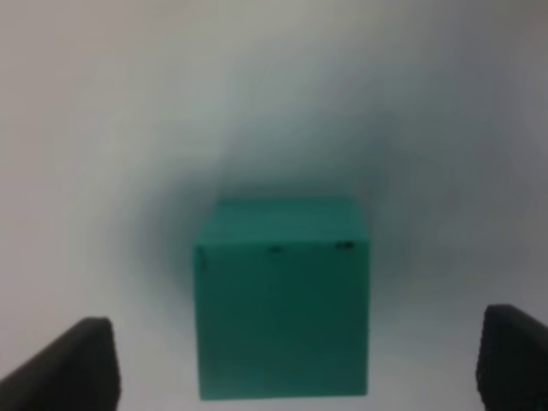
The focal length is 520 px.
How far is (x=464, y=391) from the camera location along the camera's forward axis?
15.8 centimetres

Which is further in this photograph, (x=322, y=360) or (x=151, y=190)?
(x=151, y=190)

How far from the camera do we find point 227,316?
0.372 feet

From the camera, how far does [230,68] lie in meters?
0.140

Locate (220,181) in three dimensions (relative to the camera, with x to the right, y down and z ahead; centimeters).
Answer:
(-1.5, -0.7, 14.6)

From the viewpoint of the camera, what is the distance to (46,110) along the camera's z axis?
0.142 meters

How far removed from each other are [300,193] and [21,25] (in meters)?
0.086

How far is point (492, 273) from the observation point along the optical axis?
150 millimetres

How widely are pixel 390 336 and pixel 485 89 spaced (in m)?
0.074

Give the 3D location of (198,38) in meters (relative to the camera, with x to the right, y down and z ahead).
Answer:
(-0.020, -0.044, 0.138)

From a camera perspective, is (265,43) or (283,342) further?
(265,43)

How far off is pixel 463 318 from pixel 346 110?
2.74 inches

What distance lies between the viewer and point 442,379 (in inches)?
6.18

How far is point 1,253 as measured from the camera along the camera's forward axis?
15.0 cm

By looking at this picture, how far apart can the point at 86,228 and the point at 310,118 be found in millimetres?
70

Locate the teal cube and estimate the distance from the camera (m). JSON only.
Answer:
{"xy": [282, 295], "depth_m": 0.113}

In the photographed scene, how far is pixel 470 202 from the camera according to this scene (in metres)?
0.146
